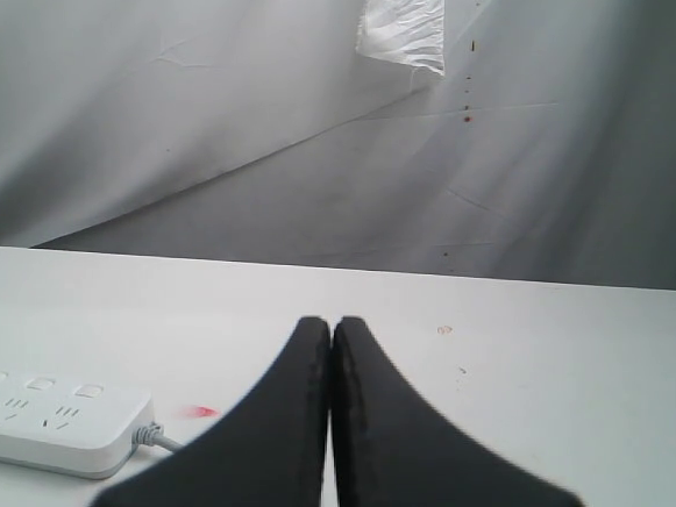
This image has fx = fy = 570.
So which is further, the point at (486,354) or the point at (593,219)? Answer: point at (593,219)
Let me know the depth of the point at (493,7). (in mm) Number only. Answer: 945
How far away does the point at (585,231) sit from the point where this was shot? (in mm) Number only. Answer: 1087
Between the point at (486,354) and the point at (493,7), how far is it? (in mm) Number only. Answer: 641
